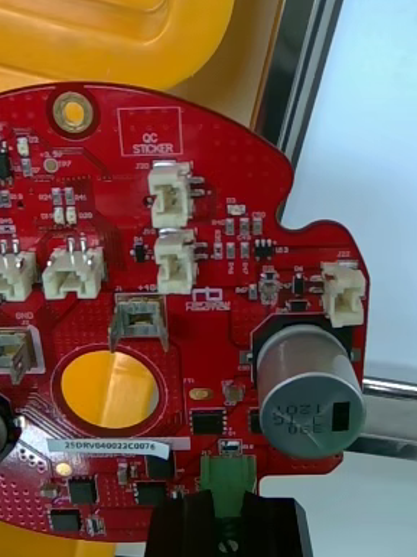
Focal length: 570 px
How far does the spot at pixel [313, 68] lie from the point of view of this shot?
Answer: ~213 millimetres.
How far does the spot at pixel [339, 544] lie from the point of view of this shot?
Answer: ~342 millimetres.
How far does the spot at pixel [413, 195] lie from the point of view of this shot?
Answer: ~242 millimetres.
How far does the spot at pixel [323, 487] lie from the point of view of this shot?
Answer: ~321 millimetres.
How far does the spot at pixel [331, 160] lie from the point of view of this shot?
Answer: ~234 millimetres.
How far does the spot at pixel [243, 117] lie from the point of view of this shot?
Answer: ~226 millimetres.
